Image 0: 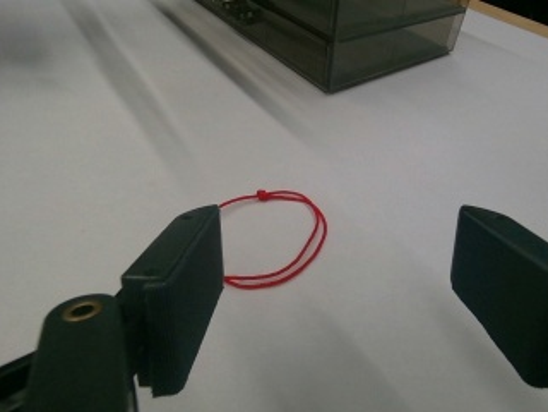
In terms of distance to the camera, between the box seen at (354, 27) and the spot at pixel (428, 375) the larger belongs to the box seen at (354, 27).
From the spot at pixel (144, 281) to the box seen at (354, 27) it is 21.5 centimeters.
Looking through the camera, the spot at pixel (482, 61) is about 29.2 centimeters away.
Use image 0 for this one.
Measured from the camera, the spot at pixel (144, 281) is 6.6 centimeters away.
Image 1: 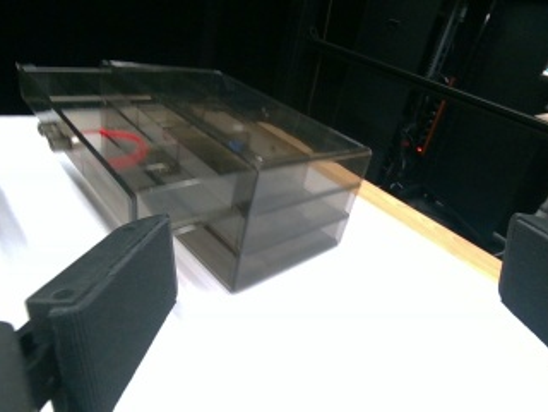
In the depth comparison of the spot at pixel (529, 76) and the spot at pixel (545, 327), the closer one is the spot at pixel (545, 327).
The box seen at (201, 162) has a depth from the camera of 27.3 centimeters.
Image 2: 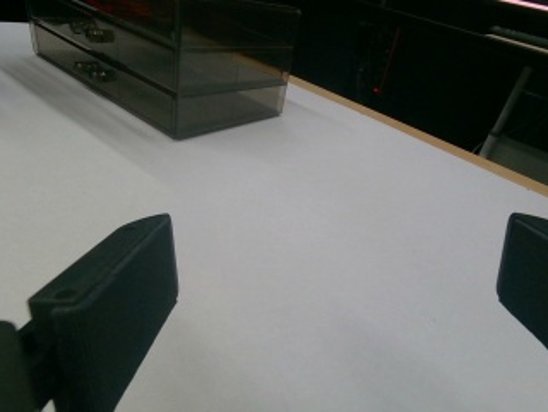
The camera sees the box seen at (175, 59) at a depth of 27.1 centimeters.
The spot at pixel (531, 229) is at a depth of 8.4 centimeters.
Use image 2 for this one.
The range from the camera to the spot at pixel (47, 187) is 22.4 centimeters.
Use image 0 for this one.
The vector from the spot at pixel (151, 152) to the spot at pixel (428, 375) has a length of 16.9 centimeters.
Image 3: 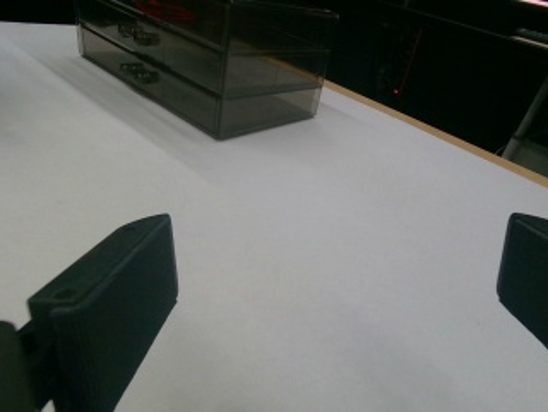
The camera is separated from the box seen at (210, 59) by 28.6 centimeters.
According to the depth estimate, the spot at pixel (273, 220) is 23.1 centimeters from the camera.
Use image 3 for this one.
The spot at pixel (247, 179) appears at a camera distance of 26.9 centimeters.
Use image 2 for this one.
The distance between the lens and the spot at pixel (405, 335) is 17.3 centimeters.
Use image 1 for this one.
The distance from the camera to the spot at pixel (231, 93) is 42.5 centimeters.
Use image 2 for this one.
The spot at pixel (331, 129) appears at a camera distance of 39.1 centimeters.
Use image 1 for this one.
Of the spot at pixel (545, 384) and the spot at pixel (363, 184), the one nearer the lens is the spot at pixel (545, 384).
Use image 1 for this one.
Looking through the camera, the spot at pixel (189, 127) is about 27.7 centimeters away.
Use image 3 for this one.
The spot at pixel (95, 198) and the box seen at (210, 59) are 13.5 centimeters apart.
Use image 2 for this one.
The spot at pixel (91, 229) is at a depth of 20.1 centimeters.
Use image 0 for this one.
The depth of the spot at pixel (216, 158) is 20.3 centimeters.
